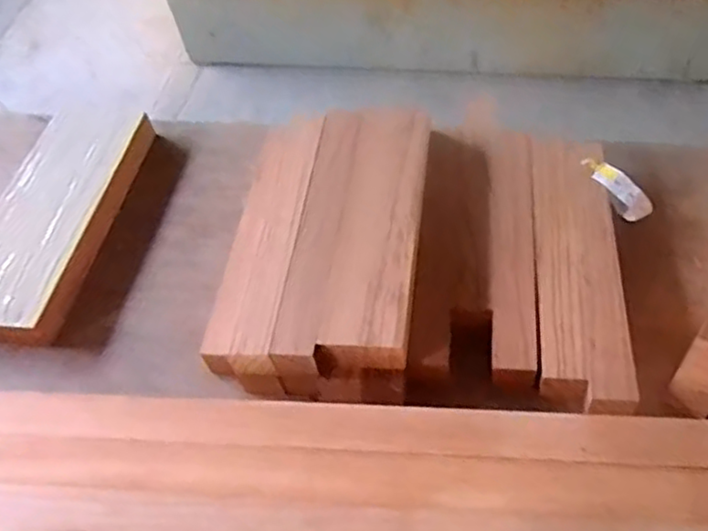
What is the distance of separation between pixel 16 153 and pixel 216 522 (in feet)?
2.307

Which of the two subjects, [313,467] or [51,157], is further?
[51,157]

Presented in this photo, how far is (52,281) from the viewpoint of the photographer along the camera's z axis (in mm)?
887

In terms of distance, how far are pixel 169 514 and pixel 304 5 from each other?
189.6cm

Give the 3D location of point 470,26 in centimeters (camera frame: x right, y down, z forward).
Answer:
(35.2, -72.2, 200.5)

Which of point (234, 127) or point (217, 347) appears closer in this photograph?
point (217, 347)

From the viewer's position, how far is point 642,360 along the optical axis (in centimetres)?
74.4

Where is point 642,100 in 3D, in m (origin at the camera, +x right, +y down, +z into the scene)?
(0.827, -0.471, 1.869)

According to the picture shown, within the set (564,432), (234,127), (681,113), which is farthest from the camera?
(681,113)

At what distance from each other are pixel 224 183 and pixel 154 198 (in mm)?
102

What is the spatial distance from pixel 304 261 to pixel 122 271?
306mm

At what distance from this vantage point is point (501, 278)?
2.537 ft

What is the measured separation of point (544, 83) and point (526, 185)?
1.247 metres

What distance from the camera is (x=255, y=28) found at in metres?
2.359

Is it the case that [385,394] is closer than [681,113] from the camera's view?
Yes

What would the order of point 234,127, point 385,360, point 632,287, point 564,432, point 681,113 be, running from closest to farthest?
point 564,432 < point 385,360 < point 632,287 < point 234,127 < point 681,113

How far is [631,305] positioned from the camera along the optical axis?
30.81 inches

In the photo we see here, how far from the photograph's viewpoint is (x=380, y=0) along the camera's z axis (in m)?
2.025

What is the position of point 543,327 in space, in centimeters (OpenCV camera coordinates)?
(20.6, 6.7, 72.8)

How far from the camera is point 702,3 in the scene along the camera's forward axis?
179.1cm

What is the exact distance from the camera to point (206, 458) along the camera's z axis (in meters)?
0.645

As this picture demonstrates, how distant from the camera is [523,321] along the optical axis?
73.6 centimetres

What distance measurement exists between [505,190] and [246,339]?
37.0cm
